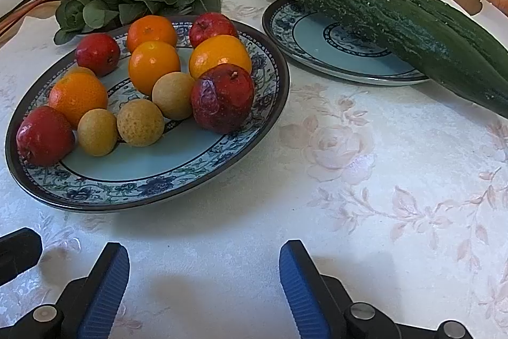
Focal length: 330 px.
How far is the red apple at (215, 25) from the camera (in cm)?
20.7
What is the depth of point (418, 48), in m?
0.145
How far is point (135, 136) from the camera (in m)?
0.157
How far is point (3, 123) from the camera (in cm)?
22.2
